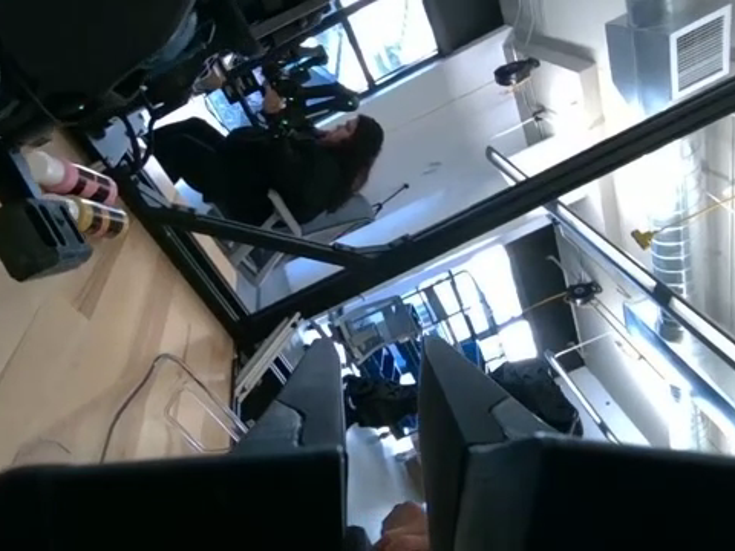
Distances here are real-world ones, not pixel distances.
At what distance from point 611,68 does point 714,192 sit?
3.362 ft

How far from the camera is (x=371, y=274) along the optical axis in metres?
0.709

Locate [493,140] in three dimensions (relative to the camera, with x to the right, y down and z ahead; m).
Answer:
(1.182, -1.283, 4.816)

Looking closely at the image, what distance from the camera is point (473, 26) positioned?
447.7 cm

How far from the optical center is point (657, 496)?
0.130 feet

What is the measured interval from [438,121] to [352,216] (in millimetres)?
2554

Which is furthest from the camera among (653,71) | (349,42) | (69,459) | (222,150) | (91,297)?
(349,42)

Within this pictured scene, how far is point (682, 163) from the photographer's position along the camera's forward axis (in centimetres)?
303.1

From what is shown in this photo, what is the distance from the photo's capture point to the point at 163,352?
0.516m

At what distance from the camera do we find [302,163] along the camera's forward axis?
2.200 m

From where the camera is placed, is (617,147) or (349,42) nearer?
(617,147)

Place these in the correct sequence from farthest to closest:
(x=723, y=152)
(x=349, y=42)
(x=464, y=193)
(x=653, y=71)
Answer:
(x=464, y=193) > (x=349, y=42) > (x=723, y=152) > (x=653, y=71)

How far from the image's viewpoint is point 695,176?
3.131 m

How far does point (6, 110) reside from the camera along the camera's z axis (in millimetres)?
205

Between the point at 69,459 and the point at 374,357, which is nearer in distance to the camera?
the point at 69,459

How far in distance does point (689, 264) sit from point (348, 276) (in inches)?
135.21

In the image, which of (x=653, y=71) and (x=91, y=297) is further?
(x=653, y=71)

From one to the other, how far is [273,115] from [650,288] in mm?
2334

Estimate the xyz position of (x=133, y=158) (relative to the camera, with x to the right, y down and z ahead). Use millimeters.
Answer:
(-284, -142, 580)

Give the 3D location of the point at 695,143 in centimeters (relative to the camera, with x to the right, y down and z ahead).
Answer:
(190.4, -77.2, 304.2)

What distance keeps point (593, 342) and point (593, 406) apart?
0.630 m

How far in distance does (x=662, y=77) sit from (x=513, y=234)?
235.3cm

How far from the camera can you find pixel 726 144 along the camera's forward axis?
3.028 m
